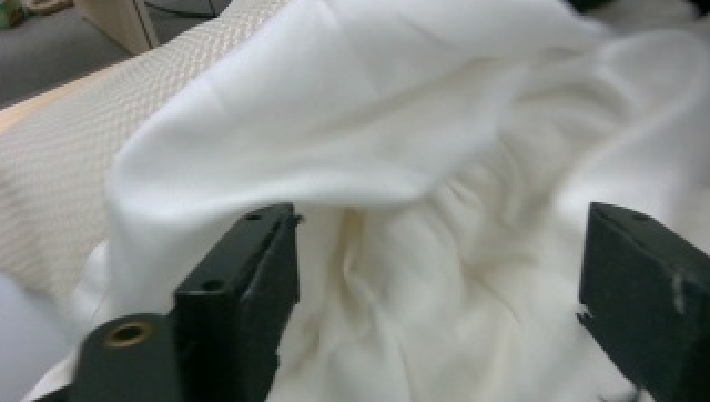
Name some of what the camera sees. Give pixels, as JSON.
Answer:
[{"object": "white cloth", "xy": [398, 125]}]

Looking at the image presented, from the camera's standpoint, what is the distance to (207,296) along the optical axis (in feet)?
0.230

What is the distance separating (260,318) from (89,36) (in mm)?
2100

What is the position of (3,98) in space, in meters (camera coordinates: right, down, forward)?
(-1.077, -0.315, 1.589)

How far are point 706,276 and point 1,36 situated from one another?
2.294 metres

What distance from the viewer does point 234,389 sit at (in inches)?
2.75

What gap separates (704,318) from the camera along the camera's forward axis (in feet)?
0.208

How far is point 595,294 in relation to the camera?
3.61 inches

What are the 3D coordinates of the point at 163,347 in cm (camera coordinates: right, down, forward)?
(-2.4, 1.9, 6.3)

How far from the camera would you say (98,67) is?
1707 mm

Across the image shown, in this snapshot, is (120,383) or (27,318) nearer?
(120,383)

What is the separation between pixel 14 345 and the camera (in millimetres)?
269

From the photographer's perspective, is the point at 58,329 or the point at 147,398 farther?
the point at 58,329

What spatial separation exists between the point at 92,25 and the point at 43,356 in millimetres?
1979

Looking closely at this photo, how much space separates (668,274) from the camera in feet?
0.230

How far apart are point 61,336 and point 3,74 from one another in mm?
1783

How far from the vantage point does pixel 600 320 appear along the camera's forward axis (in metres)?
0.090

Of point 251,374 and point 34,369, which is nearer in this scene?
point 251,374
